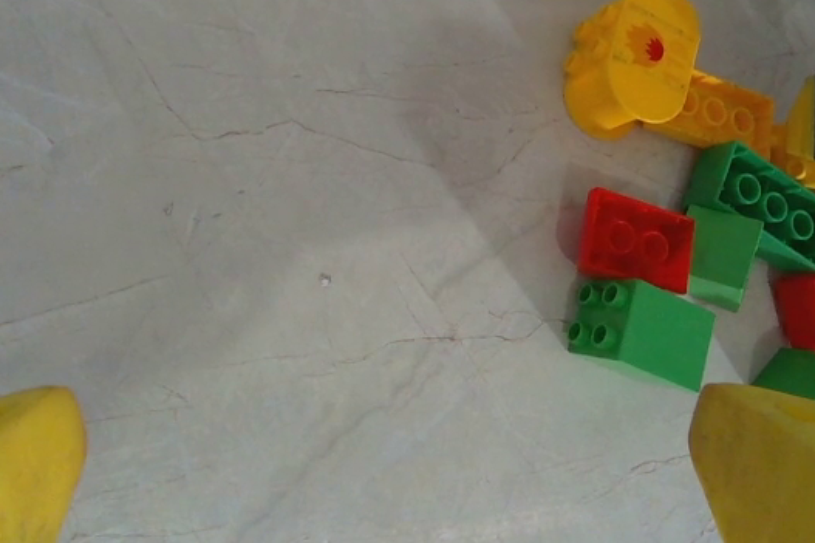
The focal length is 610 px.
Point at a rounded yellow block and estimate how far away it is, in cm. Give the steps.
Position in the image: (631, 62)
Endpoints: (575, 46), (691, 73)
Size in the image = sqrt((691 - 575)^2 + (73 - 46)^2) = 119 px
Actual size: about 4.8 cm
Distance from the camera = focal length * actual size / size in the image = 610 * 4.8 / 119 = 24.6 cm
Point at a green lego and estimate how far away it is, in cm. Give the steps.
Position in the image: (631, 322)
Endpoints: (631, 364), (655, 287)
Size in the image = sqrt((655 - 631)^2 + (364 - 287)^2) = 81 px
Actual size: about 3.0 cm
Distance from the camera = focal length * actual size / size in the image = 610 * 3.0 / 81 = 22.6 cm
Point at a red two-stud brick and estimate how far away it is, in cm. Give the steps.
Position in the image: (639, 240)
Endpoints: (631, 277), (645, 202)
Size in the image = sqrt((645 - 631)^2 + (277 - 202)^2) = 76 px
Actual size: about 3.1 cm
Distance from the camera = focal length * actual size / size in the image = 610 * 3.1 / 76 = 24.9 cm
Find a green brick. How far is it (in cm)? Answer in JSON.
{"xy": [724, 245], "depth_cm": 24.3}
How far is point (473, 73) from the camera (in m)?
0.255
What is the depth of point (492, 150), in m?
0.252
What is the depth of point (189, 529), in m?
0.197
